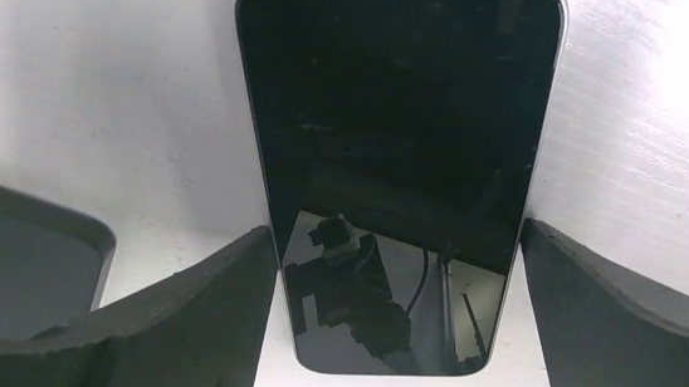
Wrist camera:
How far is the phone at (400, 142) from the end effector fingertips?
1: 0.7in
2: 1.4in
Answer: 2
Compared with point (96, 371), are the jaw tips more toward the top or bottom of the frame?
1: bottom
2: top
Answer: 2
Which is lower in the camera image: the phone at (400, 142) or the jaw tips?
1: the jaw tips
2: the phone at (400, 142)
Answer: 1
